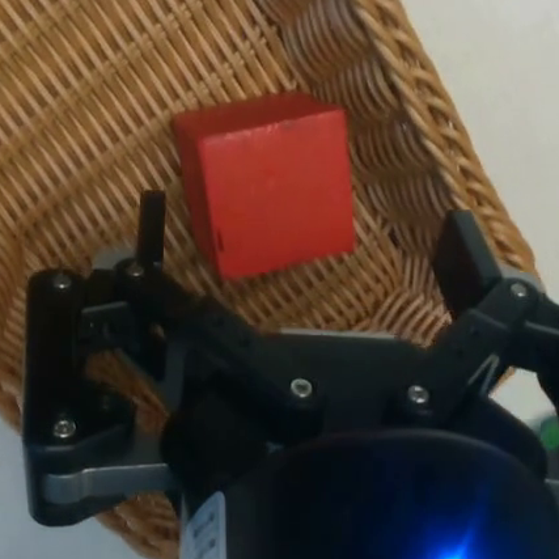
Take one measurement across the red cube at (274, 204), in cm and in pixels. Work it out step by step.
True size ≈ 6.1 cm
Endpoints: (254, 100), (287, 266)
Size in the image = sqrt((287 - 254)^2 + (266 - 100)^2) = 169 px
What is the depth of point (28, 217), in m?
0.305
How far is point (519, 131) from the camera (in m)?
0.340
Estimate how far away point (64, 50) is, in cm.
28.2
